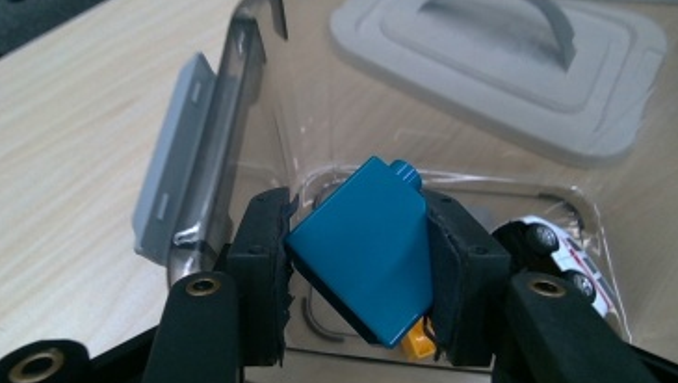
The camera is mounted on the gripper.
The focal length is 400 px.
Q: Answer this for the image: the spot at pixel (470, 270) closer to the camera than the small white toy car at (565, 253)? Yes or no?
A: Yes
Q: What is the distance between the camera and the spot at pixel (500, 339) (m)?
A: 0.075 meters
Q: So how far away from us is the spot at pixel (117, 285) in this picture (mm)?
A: 232 millimeters
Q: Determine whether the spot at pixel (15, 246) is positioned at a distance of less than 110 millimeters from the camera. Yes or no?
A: No
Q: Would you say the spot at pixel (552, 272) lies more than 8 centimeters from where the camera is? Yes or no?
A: Yes
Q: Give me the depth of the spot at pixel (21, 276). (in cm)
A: 23.2 centimeters
